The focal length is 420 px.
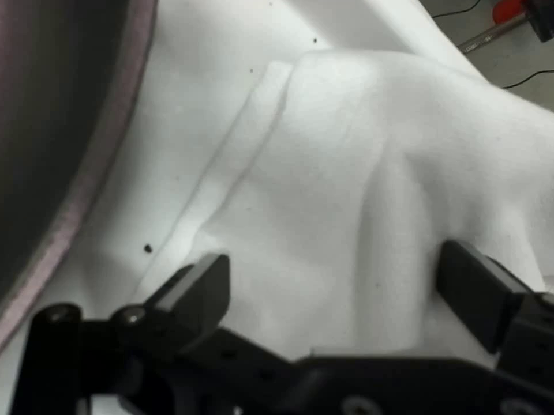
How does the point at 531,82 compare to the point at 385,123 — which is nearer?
the point at 385,123

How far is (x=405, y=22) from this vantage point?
191 millimetres

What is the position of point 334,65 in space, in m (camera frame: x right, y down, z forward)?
(0.021, -0.053, 0.161)

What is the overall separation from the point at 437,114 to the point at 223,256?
9.4 cm

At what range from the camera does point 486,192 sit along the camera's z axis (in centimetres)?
15.9

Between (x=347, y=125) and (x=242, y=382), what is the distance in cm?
10.6

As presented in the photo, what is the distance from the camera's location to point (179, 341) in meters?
0.099

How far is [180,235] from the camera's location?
5.91 inches

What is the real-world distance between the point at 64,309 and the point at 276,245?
0.077 meters

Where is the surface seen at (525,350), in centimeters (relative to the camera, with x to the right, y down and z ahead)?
(5.3, 3.1, 9.5)

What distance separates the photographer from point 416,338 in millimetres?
163

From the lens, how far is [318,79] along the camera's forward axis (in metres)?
0.159

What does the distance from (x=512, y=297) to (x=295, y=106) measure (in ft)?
0.307

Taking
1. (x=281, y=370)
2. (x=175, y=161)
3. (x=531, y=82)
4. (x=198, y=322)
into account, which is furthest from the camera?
(x=531, y=82)

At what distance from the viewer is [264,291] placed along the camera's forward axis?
0.154m

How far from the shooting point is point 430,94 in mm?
161

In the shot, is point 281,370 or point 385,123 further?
point 385,123

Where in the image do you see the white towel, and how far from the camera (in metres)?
(308, 189), 0.158 metres
